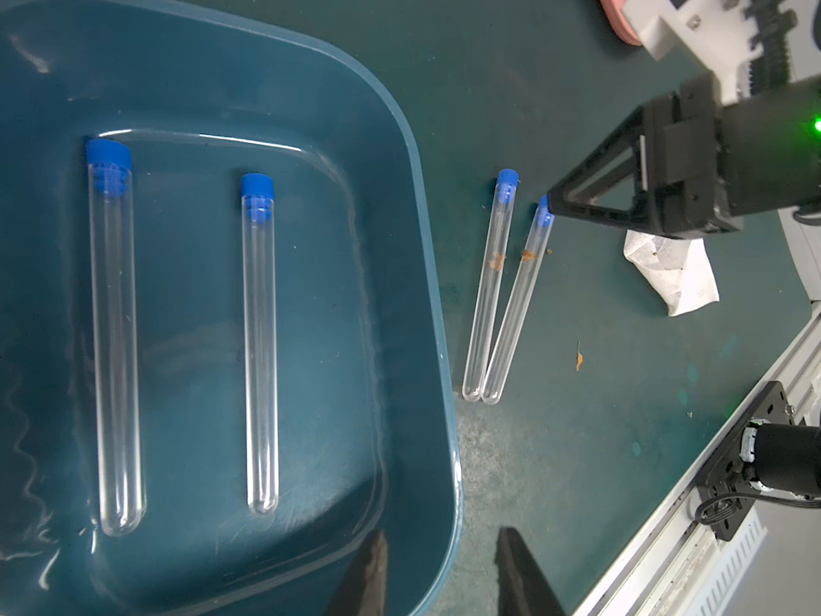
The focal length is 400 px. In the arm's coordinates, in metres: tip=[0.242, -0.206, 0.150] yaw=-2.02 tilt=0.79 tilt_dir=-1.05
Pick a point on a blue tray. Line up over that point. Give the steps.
Blue tray: pixel (178, 609)
Where the gripper would land: (315, 470)
Offset right in the picture ≈ -0.058 m
Offset up in the picture ≈ -0.052 m
Picture right, in the arm's axes = (cos(yaw), sin(yaw)) = (cos(-2.02), sin(-2.02)) = (-0.434, -0.901)
Picture up, in the arm's axes = (-sin(yaw), cos(yaw)) = (0.901, -0.434)
Move = offset right * picture right + offset up * picture up = -0.058 * (-0.434, -0.901) + (-0.052) * (0.901, -0.434) = (-0.022, 0.075) m
Goal = tip + move = (0.242, -0.206) + (-0.022, 0.075) = (0.220, -0.131) m
Length of the move = sqrt((-0.022)^2 + 0.075^2) = 0.078 m
Lined up already (within 0.02 m)? 0.078 >= 0.02, so no
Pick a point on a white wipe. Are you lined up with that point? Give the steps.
White wipe: pixel (673, 263)
Where the gripper would land: (315, 470)
Offset right in the picture ≈ 0.290 m
Offset up in the picture ≈ 0.145 m
Picture right, in the arm's axes = (cos(yaw), sin(yaw)) = (cos(-2.02), sin(-2.02)) = (-0.434, -0.901)
Picture up, in the arm's axes = (-sin(yaw), cos(yaw)) = (0.901, -0.434)
Move = offset right * picture right + offset up * picture up = 0.290 * (-0.434, -0.901) + 0.145 * (0.901, -0.434) = (0.005, -0.324) m
Goal = tip + move = (0.242, -0.206) + (0.005, -0.324) = (0.247, -0.530) m
Length of the move = sqrt(0.005^2 + (-0.324)^2) = 0.324 m
Lined up (within 0.02 m)? 0.324 >= 0.02, so no
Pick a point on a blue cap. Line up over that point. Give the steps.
Blue cap: pixel (103, 150)
Where the gripper would land: (315, 470)
Offset right in the picture ≈ -0.100 m
Offset up in the picture ≈ 0.136 m
Picture right, in the arm's axes = (cos(yaw), sin(yaw)) = (cos(-2.02), sin(-2.02)) = (-0.434, -0.901)
Picture up, in the arm's axes = (-sin(yaw), cos(yaw)) = (0.901, -0.434)
Move = offset right * picture right + offset up * picture up = -0.100 * (-0.434, -0.901) + 0.136 * (0.901, -0.434) = (0.166, 0.031) m
Goal = tip + move = (0.242, -0.206) + (0.166, 0.031) = (0.408, -0.175) m
Length of the move = sqrt(0.166^2 + 0.031^2) = 0.169 m
Lined up already (within 0.02 m)? 0.169 >= 0.02, so no
